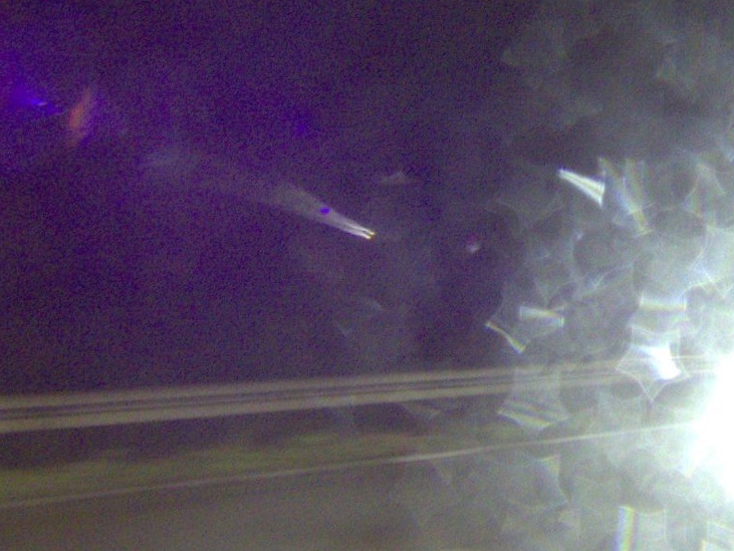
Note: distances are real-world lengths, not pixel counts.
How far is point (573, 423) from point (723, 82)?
21.9 metres

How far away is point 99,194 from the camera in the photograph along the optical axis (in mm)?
27997

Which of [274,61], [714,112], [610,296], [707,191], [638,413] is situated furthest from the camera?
[274,61]

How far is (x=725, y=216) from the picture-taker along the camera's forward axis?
69.4 ft

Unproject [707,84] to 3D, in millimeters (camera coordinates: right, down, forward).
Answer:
(9309, -5048, 25940)

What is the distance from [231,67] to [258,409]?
66.0 feet

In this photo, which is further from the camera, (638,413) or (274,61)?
(274,61)

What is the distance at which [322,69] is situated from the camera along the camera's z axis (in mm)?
27849

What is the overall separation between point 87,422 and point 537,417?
4983 mm

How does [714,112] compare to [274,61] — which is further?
[274,61]

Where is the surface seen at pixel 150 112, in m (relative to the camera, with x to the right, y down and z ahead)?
(-4.75, -3.56, 23.54)

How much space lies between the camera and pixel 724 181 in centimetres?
2149

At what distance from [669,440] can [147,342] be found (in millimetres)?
7574

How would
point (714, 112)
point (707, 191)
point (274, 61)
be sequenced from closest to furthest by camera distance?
point (707, 191), point (714, 112), point (274, 61)

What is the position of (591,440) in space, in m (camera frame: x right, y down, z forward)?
(2.60, 1.85, 11.20)

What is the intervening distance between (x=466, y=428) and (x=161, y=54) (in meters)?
21.6

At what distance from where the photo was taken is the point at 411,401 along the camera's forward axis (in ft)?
39.8

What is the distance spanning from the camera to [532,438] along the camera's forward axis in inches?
420

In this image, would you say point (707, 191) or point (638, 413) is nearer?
point (638, 413)

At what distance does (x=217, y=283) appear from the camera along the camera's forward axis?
16084 mm

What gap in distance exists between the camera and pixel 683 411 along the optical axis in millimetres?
12151

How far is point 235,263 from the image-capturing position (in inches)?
731

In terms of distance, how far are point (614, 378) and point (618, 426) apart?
850 millimetres
